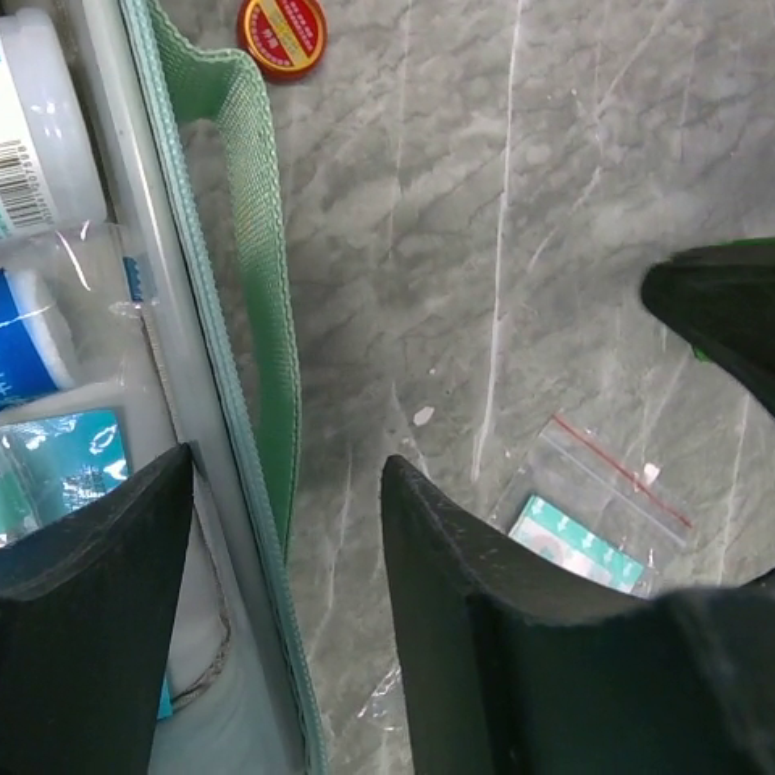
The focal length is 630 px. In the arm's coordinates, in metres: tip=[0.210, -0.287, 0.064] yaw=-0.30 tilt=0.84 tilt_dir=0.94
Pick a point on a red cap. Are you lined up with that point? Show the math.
Red cap: at (284, 33)
Going straight down, the gripper lands at: (287, 466)
Error right in the image ~ 0.010 m
Error up in the image ~ 0.116 m
Image right, in the arm's axes = (cos(yaw), sin(yaw)) = (cos(-0.30), sin(-0.30)) = (0.955, -0.296)
Image up, in the arm's axes = (-sin(yaw), cos(yaw)) = (0.296, 0.955)
Move = error right * image right + error up * image up = 0.010 * (0.955, -0.296) + 0.116 * (0.296, 0.955) = (0.044, 0.108) m
Goal = tip + move = (0.210, -0.287) + (0.044, 0.108) = (0.254, -0.179) m
Length of the move = sqrt(0.044**2 + 0.108**2) = 0.117 m
Lined up (within 0.02 m)? 0.117 >= 0.02, so no
